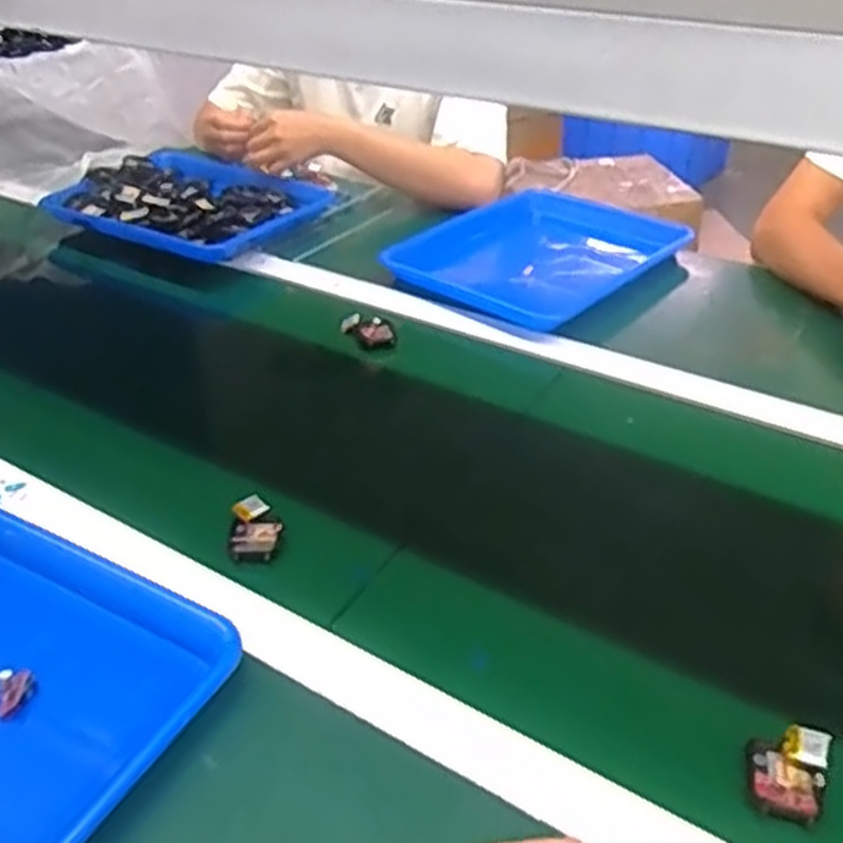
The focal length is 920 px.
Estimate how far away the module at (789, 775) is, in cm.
50.4
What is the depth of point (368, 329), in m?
0.942
